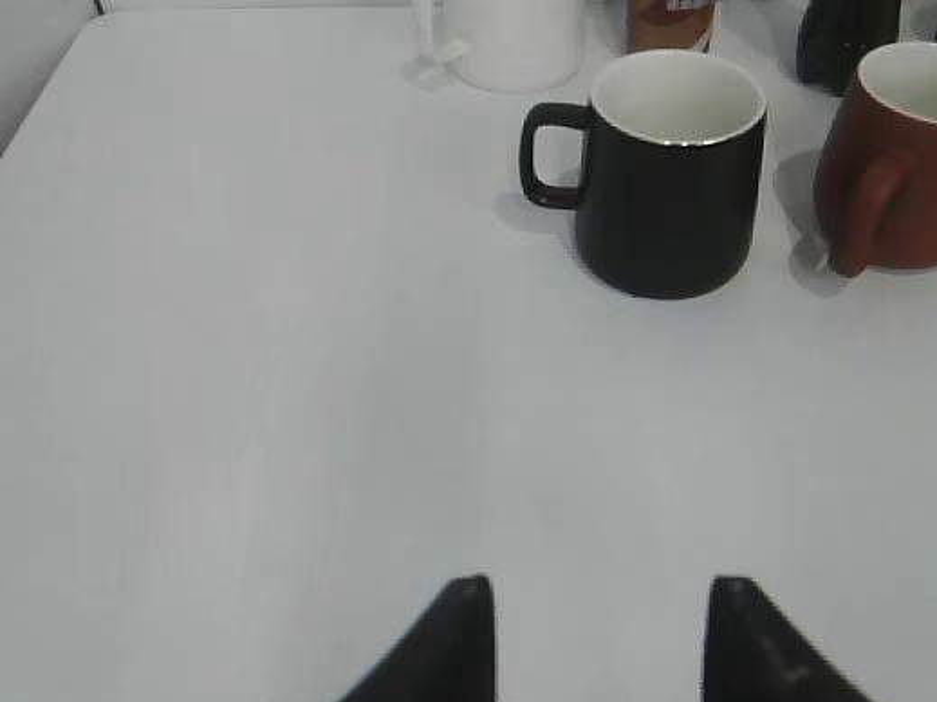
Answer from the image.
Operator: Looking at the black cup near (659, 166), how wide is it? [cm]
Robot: ~11.6 centimeters.
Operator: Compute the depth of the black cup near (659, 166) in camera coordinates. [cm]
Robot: ~38.4 centimeters.
